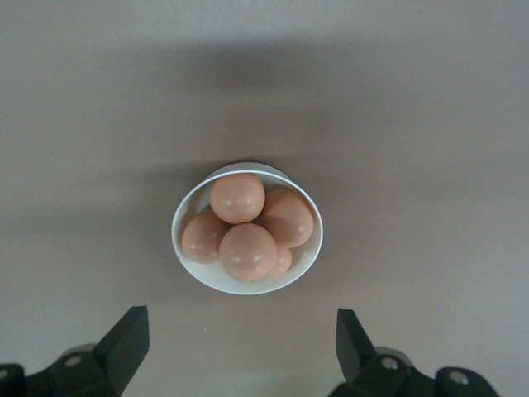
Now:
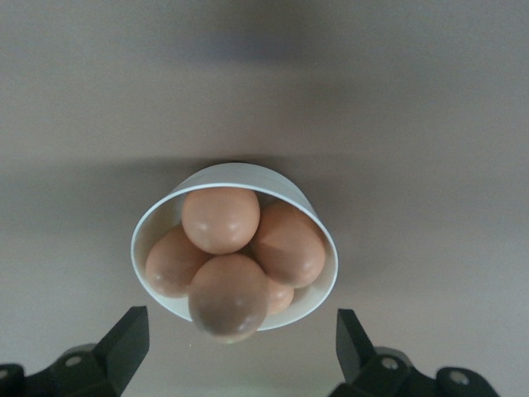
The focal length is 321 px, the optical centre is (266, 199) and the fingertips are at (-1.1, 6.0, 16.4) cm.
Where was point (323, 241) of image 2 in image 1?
[311, 212]
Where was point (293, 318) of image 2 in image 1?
[292, 279]
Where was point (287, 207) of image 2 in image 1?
[283, 190]
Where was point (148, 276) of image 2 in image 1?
[184, 248]
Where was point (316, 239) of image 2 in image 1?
[306, 210]
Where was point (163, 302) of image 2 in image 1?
[194, 271]
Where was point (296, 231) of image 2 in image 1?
[291, 204]
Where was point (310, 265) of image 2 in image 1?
[303, 229]
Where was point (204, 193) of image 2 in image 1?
[226, 179]
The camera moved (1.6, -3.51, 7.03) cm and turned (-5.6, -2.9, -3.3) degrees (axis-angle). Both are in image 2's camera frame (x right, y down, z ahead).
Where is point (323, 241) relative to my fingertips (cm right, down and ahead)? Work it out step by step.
In image 1: (311, 212)
Lens distortion: small
Corrected for the turn = (311, 212) rotated by (5.6, 2.9, 3.3) degrees = (328, 184)
Parallax in y = 184 - 241 = -57 px
Pixels from centre = 184 - 199 = -15 px
Depth = (focal length × move down - pixels from centre × move ahead) / parallax = (321 × (-3.51) - (-15) × 7.03) / (-57) = (-1126.71 - (-105.45)) / (-57) = -1021.26 / (-57) = 17.9 cm
Right of the camera = (x - centre x) × depth / focal length = (323 - 266) × 17.9 / 321 = 3.2 cm
Down from the camera = (y - centre y) × depth / focal length = (241 - 199) × 17.9 / 321 = 2.3 cm
Offset = (right, down, depth) - fingertips = (3.2, 2.3, 17.9) - (-1.1, 6.0, 16.4) = (4.3, -3.7, 1.5) cm
Between the fingers? no
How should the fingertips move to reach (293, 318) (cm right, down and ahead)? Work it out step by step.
In image 1: (292, 279)
Lens distortion: small
Corrected for the turn = (292, 279) rotated by (5.6, 2.9, 3.3) degrees = (304, 248)
Parallax in y = 248 - 318 = -70 px
Pixels from centre = 248 - 199 = 49 px
Depth = (focal length × move down - pixels from centre × move ahead) / parallax = (321 × (-3.51) - 49 × 7.03) / (-70) = (-1126.71 - 344.47) / (-70) = -1471.18 / (-70) = 21.0 cm
Right of the camera = (x - centre x) × depth / focal length = (293 - 266) × 21.0 / 321 = 1.8 cm
Down from the camera = (y - centre y) × depth / focal length = (318 - 199) × 21.0 / 321 = 7.8 cm
Offset = (right, down, depth) - fingertips = (1.8, 7.8, 21.0) - (-1.1, 6.0, 16.4) = (2.9, 1.8, 4.6) cm
Between the fingers? no
